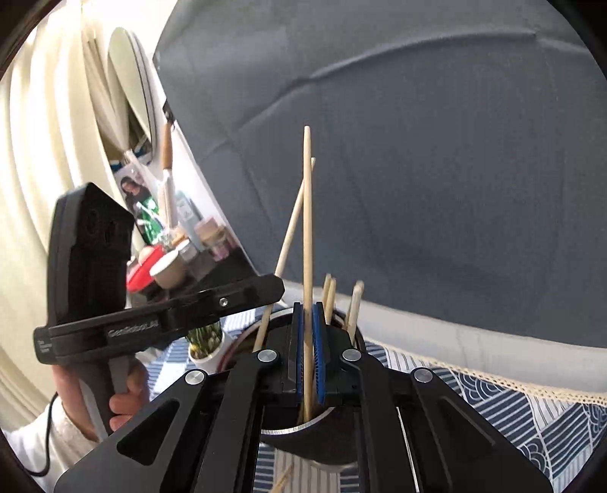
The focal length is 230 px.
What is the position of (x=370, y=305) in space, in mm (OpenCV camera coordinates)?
(108, 83, 353)

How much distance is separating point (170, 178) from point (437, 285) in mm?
534

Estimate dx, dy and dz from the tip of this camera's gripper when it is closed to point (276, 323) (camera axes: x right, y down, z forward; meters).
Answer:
(-0.021, 0.018, 0.045)

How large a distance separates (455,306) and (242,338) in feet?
0.786

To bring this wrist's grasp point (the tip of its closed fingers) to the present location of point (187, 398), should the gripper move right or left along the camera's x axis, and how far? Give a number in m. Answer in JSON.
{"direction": "left", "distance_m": 0.036}

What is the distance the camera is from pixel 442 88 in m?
0.114

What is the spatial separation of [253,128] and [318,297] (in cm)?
31.4

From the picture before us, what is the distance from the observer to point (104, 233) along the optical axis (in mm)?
117

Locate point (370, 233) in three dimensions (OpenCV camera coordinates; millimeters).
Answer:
(78, -23, 260)

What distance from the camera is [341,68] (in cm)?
15.3

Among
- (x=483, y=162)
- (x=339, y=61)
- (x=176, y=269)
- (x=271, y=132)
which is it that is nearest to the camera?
(x=483, y=162)

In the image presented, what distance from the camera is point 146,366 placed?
40.7 centimetres

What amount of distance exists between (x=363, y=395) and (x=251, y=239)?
1.518 feet

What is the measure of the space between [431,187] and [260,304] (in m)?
0.168

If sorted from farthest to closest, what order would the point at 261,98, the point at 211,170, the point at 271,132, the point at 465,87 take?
the point at 211,170, the point at 271,132, the point at 261,98, the point at 465,87

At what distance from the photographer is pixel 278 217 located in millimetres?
371

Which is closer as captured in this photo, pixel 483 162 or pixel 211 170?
pixel 483 162

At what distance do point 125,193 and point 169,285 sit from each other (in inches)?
27.61

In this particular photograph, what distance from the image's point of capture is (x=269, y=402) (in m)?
0.067

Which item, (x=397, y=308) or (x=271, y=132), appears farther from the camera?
(x=397, y=308)

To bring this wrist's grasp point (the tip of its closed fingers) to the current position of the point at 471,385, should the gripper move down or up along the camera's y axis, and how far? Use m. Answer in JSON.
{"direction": "down", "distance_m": 0.111}

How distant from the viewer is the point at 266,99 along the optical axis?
8.96 inches

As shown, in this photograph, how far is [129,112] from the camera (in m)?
0.794

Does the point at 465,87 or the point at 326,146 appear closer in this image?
the point at 465,87

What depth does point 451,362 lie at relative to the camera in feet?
0.734

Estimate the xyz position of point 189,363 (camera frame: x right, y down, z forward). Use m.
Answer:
(-0.221, 0.216, 0.382)

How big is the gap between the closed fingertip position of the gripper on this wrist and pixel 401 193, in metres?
0.149
